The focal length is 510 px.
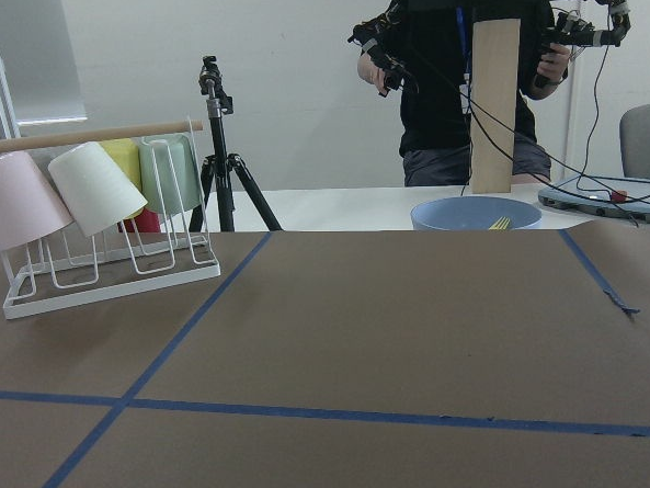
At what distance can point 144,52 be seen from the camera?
256.1 centimetres

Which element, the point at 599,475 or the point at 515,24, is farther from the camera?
the point at 515,24

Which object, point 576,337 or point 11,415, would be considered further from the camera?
point 576,337

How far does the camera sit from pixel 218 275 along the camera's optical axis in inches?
23.71

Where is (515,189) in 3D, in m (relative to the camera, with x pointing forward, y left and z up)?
(1.264, -0.474, 0.136)

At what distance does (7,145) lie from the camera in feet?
1.75

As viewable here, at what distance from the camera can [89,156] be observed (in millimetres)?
523

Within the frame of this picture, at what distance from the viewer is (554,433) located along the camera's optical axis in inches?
12.53

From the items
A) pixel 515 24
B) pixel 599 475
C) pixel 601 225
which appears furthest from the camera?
pixel 515 24

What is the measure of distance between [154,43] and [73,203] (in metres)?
2.30

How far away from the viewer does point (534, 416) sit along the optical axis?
1.102 ft

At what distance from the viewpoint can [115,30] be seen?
8.347ft

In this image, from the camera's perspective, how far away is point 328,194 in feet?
4.45

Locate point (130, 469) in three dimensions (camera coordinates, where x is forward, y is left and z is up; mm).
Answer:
(317, 121, -141)

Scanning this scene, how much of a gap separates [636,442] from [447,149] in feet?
4.37

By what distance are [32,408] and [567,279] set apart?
504 mm

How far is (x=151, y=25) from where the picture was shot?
251.3 centimetres

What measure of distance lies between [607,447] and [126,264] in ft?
1.84

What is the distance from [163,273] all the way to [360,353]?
296 mm

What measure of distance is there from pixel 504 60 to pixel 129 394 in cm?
108.7

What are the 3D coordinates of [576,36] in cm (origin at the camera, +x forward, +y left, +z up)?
(124.2, -61.2, 50.5)

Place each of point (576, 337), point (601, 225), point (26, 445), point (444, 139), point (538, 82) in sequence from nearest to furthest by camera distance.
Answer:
point (26, 445) < point (576, 337) < point (601, 225) < point (538, 82) < point (444, 139)

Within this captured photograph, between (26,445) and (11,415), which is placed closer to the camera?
(26,445)
